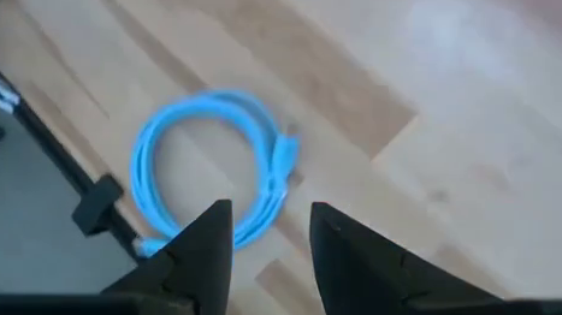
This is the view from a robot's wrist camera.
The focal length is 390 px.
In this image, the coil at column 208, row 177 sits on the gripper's left.
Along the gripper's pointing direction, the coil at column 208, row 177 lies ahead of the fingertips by 207 mm.
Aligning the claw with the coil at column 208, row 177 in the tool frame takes 34 mm to the left and 82 mm down.
